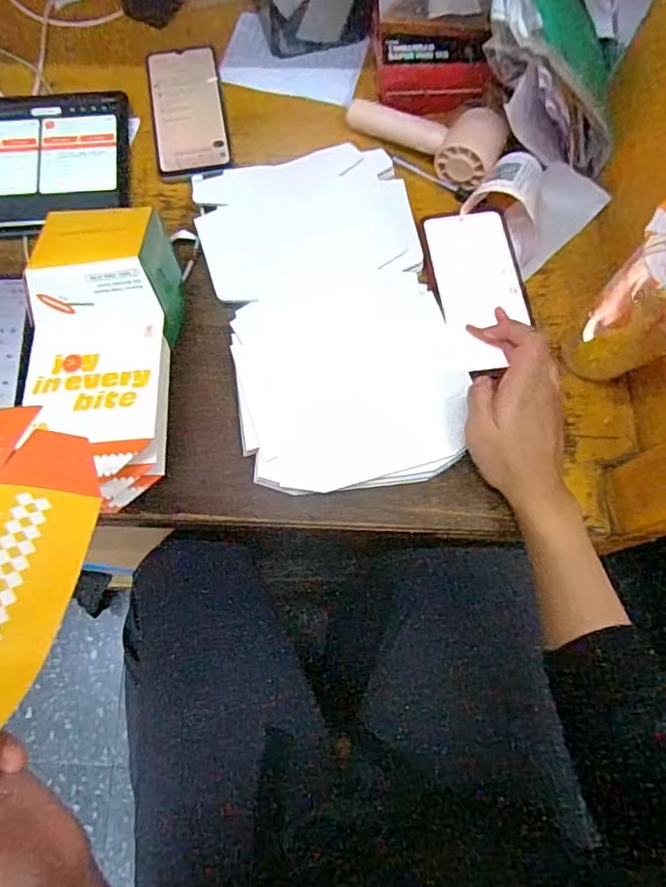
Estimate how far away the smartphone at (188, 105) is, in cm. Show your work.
Opposite edges: (181, 50), (198, 174)
Physical span across the line of sight ≈ 13.0 cm
Apparent span = sqrt((198 - 181)^2 + (174 - 50)^2) = 125 px
Focal length ≈ 590 px
Depth = focal length * physical span / apparent span = 590 * 13.0 / 125 = 61.4 cm
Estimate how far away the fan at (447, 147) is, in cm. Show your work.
Opposite edges: (356, 98), (488, 174)
Physical span across the line of sight ≈ 14.5 cm
Apparent span = sqrt((488 - 356)^2 + (174 - 98)^2) = 152 px
Depth = focal length * physical span / apparent span = 590 * 14.5 / 152 = 56.3 cm
